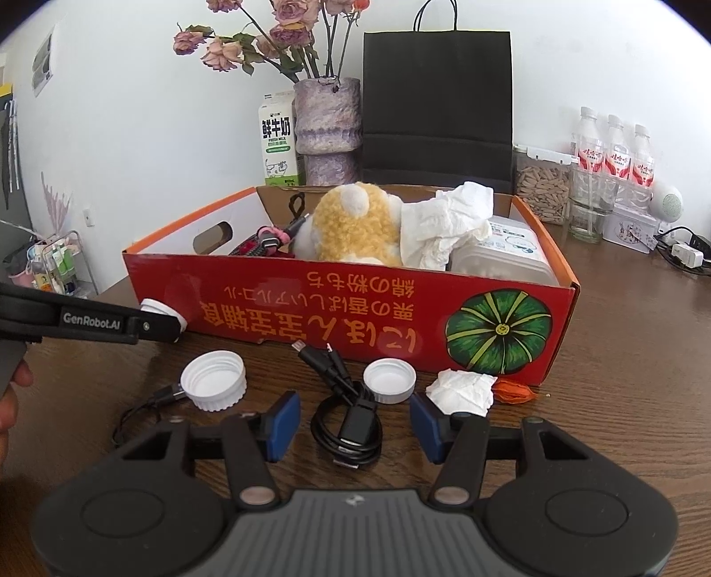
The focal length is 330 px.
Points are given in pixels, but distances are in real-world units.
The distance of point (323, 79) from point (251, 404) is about 54.7 cm.
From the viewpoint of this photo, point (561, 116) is 44.5 cm away.
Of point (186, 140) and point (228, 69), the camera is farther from point (186, 140).
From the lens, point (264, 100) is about 55.6 cm away.
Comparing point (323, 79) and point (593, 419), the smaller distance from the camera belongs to point (593, 419).
